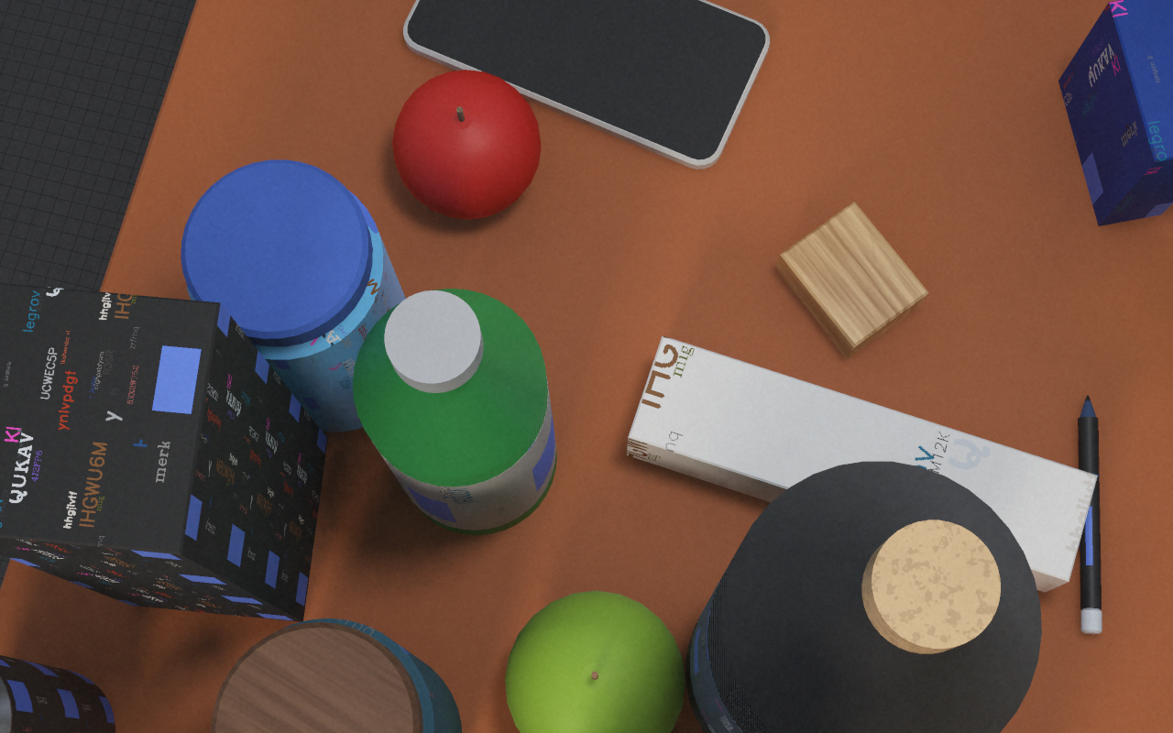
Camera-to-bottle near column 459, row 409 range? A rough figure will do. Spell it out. fifty-five centimetres
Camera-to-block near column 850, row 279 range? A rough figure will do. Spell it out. seventy-two centimetres
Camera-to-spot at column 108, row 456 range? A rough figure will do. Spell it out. fifty-one centimetres
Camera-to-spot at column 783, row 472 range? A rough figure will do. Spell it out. sixty-eight centimetres
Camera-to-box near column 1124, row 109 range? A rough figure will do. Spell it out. sixty-nine centimetres
